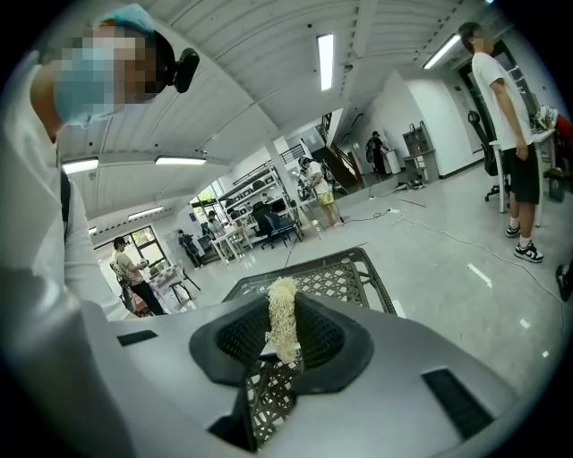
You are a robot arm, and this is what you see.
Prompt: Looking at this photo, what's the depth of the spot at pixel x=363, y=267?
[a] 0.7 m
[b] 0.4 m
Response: [b] 0.4 m

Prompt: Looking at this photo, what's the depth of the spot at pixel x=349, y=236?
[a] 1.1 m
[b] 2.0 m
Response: [b] 2.0 m

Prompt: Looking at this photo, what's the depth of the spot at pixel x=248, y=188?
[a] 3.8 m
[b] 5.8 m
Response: [a] 3.8 m

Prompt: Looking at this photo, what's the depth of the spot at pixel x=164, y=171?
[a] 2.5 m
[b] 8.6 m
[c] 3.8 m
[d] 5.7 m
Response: [a] 2.5 m

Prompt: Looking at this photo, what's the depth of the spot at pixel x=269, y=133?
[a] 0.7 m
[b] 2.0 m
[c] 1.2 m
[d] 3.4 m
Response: [d] 3.4 m

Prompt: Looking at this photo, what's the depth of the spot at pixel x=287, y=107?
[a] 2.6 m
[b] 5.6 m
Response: [a] 2.6 m

